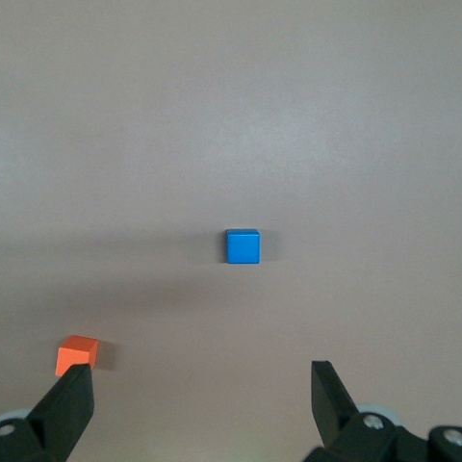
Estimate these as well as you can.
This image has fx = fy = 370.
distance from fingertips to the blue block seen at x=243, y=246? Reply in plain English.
Distance from the fingertips to the blue block seen at x=243, y=246: 415 millimeters.
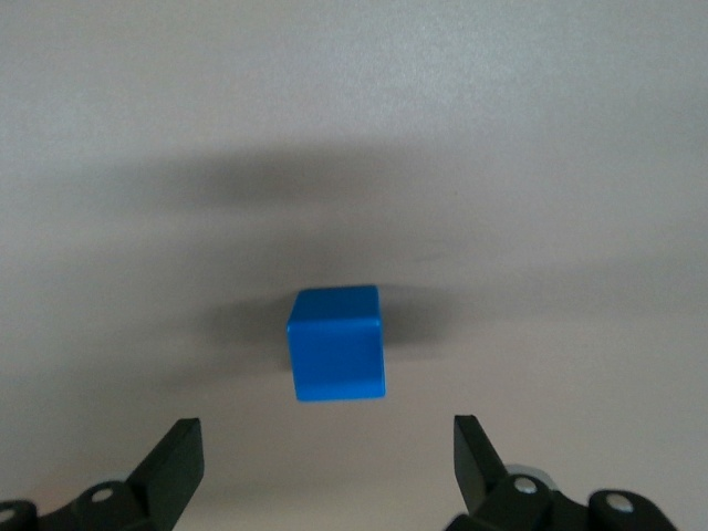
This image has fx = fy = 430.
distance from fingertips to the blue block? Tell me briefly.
Distance from the fingertips to the blue block: 62 millimeters.
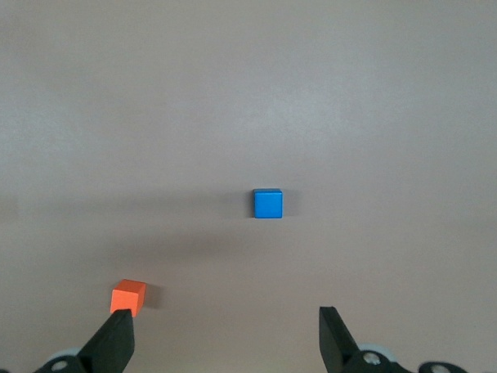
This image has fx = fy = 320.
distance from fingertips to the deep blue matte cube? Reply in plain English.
Distance from the fingertips to the deep blue matte cube: 413 millimeters.
